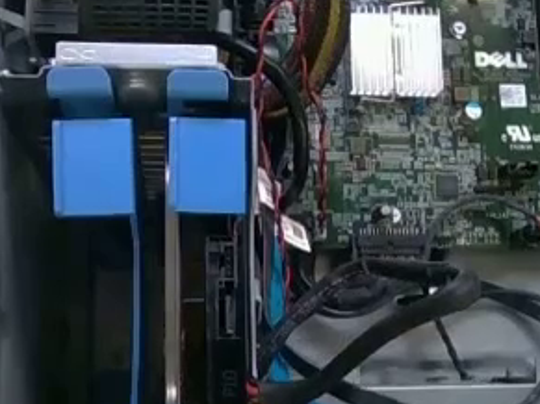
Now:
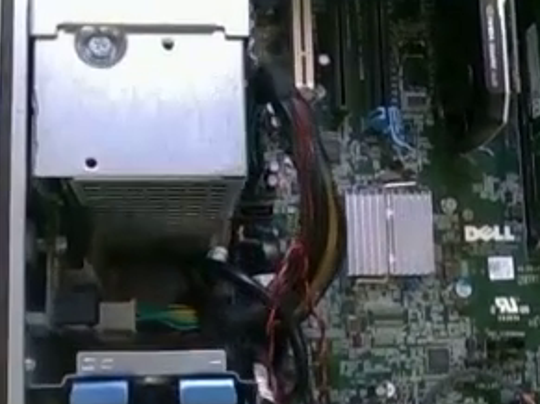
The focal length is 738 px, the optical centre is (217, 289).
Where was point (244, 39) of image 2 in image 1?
out of view
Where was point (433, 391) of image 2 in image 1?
[441, 218]
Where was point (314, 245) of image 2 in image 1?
[315, 23]
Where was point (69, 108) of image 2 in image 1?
out of view
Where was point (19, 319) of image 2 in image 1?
out of view
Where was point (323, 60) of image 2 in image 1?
out of view
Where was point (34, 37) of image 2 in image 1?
out of view
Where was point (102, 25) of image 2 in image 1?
out of view
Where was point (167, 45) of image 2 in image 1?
out of view
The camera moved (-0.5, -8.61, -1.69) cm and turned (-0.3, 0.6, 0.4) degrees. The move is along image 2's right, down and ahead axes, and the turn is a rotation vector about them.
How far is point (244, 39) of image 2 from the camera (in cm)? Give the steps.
Match in image 1: out of view, so can't triangulate
Depth by eye ≈ 22.0 cm
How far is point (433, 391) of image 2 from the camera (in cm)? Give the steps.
Match in image 1: (441, 218)
Lens distortion: small
Corrected for the turn = (441, 218) rotated by (0.3, -0.6, -0.4) degrees = (432, 213)
Shift in y = 213 − 391 = -178 px
Pixels from centre = 213 − 289 = -76 px
Depth = (focal length × move down − pixels from centre × move ahead) ÷ shift = (738 × (-8.61) − (-76) × (-1.69)) ÷ (-178) = (-6354.18 − 128.44) ÷ (-178) = -6482.62 ÷ (-178) = 36.4 cm
